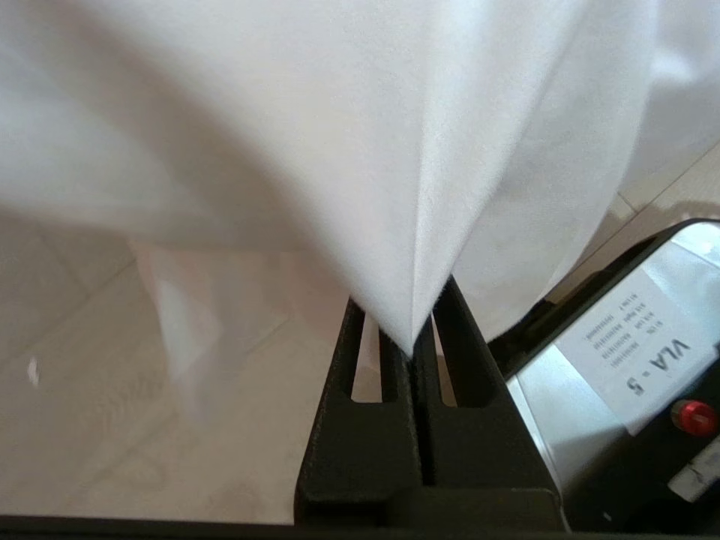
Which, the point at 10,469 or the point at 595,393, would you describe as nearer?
the point at 595,393

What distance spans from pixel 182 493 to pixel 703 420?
57.7 cm

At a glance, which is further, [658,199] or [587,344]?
[658,199]

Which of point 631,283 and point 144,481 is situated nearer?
point 631,283

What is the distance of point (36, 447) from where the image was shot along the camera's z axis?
0.594 metres

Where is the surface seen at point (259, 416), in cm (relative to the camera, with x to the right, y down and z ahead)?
(-13.1, 19.1, 63.2)

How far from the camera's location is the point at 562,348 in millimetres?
406

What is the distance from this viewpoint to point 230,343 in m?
0.626

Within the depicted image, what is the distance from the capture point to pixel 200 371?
0.623 m

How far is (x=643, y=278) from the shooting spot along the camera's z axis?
1.373ft

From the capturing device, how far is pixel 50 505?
60.1 centimetres

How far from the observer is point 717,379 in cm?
40.7

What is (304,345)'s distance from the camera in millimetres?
637

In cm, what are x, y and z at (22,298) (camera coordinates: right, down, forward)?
(-43.7, 3.7, 62.2)

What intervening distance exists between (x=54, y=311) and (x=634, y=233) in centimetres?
75.2

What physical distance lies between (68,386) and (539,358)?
556 millimetres

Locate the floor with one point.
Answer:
(61, 390)

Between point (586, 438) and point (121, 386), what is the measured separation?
1.721 feet
